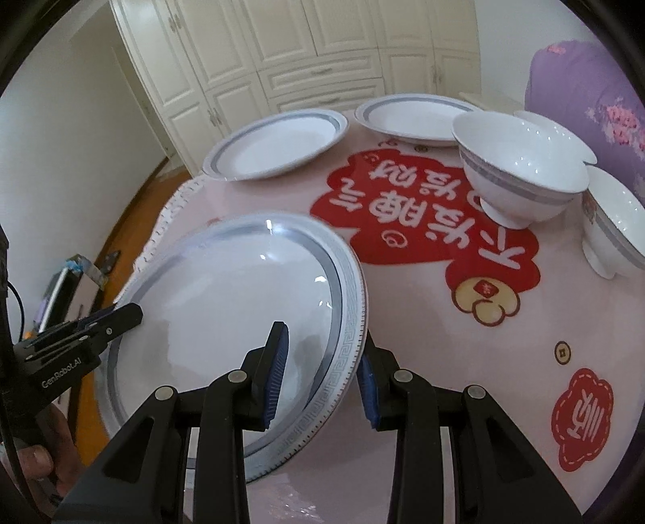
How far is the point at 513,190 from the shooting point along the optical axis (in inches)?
4.54

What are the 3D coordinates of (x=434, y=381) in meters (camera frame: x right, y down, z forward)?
(0.066, 0.065, 0.118)

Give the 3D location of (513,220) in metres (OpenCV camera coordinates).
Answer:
(0.156, -0.036, 0.151)

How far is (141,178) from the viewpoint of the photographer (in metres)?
2.250

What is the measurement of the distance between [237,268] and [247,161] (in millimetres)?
223

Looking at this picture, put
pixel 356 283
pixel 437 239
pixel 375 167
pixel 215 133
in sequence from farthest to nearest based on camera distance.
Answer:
pixel 215 133 → pixel 375 167 → pixel 437 239 → pixel 356 283

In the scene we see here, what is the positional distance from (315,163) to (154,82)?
1842 millimetres

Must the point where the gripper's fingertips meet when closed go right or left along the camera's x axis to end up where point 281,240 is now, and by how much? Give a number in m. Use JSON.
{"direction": "left", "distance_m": 0.025}

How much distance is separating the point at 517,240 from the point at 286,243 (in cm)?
18.4

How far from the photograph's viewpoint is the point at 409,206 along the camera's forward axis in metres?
0.202

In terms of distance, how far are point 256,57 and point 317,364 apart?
1.759m

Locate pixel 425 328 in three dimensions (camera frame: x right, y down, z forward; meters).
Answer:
(0.066, 0.038, 0.139)

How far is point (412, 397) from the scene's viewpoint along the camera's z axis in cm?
6.2

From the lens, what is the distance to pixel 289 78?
1.297 metres

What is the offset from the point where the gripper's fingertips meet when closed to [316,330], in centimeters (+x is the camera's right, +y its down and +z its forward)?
(-0.2, -0.3, -0.5)

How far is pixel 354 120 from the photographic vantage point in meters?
0.332

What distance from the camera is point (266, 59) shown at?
3.802ft

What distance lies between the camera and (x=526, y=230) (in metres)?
0.157

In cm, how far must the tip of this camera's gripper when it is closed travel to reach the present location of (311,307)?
1.5

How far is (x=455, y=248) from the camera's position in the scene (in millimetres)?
166

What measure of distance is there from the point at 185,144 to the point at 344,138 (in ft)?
6.069

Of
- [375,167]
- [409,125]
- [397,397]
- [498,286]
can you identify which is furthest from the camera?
[409,125]

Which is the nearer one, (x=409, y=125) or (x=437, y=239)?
(x=437, y=239)

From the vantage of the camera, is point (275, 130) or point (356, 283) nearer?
point (356, 283)

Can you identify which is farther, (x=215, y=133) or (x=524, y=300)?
(x=215, y=133)

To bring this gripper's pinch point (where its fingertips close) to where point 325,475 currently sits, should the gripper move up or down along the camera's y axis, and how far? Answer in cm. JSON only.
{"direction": "down", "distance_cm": 7.8}

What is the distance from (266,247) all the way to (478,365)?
157 mm
